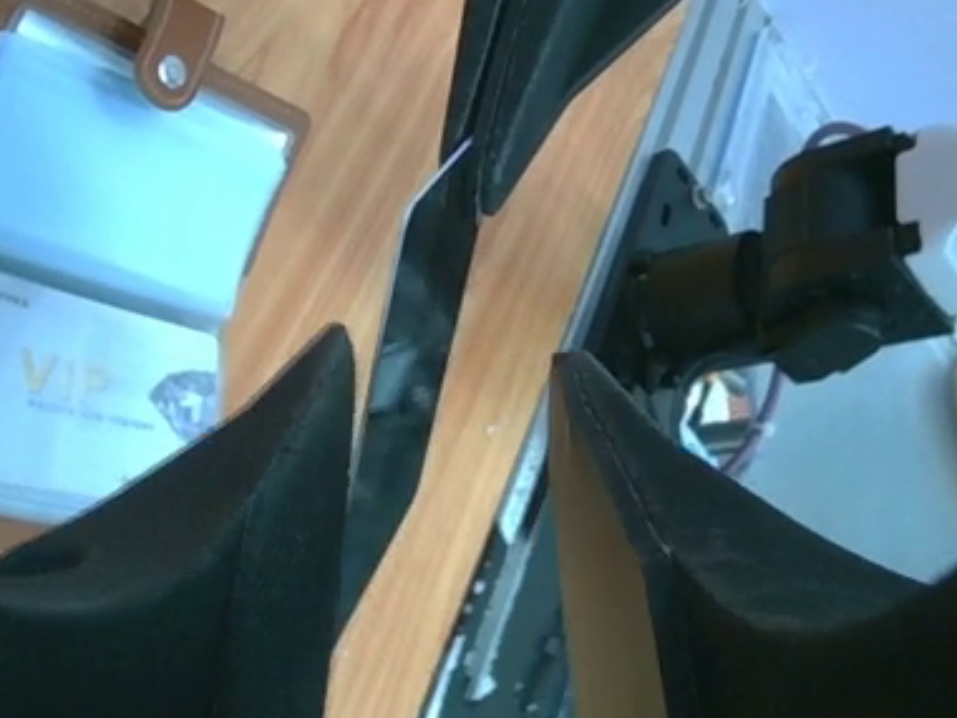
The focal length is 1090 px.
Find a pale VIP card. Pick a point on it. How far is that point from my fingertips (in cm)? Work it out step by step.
Where the fingertips would meet: at (452, 358), depth ~ 14.9 cm
Pale VIP card: at (71, 386), depth ~ 29.6 cm
Ahead = object depth - fingertip depth = 29.6 - 14.9 = 14.7 cm
Right of the fingertips ~ -10.4 cm
Down from the fingertips ~ 2.6 cm
Straight-line distance = sqrt(ahead**2 + right**2 + down**2) = sqrt(14.7**2 + (-10.4)**2 + 2.6**2) = 18.2 cm
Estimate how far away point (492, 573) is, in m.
0.419
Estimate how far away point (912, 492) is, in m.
0.741
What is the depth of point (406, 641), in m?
0.379
